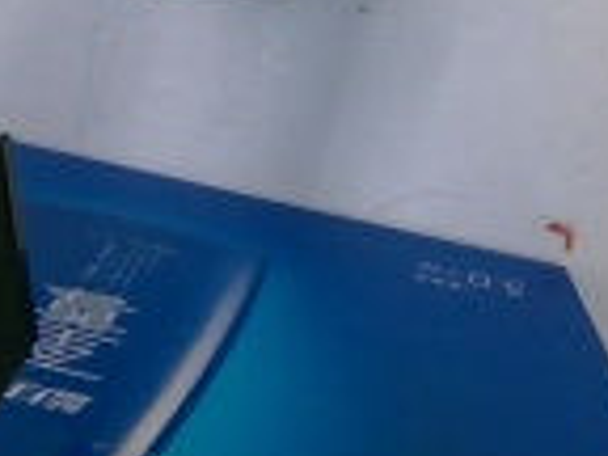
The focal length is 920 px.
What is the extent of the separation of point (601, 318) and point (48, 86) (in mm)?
188

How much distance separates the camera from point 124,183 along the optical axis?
27.2 centimetres

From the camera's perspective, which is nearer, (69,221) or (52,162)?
(69,221)

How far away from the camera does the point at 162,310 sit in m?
0.201

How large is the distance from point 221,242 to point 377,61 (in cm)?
7.4

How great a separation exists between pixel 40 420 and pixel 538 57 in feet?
0.581

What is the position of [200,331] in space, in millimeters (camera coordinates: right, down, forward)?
(-21, 21, 197)

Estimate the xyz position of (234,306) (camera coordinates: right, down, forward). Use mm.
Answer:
(-15, 17, 210)

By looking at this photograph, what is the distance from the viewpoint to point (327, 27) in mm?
267

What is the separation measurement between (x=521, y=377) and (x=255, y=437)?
0.071 metres

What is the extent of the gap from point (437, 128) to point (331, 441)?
0.433 feet

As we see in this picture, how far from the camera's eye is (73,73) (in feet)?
0.910

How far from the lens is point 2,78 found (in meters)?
0.280

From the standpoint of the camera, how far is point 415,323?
0.222m

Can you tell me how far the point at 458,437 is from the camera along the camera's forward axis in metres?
0.179

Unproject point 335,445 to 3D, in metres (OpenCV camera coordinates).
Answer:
(0.006, 0.038, 0.167)

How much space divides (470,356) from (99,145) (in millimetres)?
135

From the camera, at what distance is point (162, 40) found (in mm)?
272

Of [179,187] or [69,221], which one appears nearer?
[69,221]

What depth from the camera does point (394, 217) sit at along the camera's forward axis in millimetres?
286
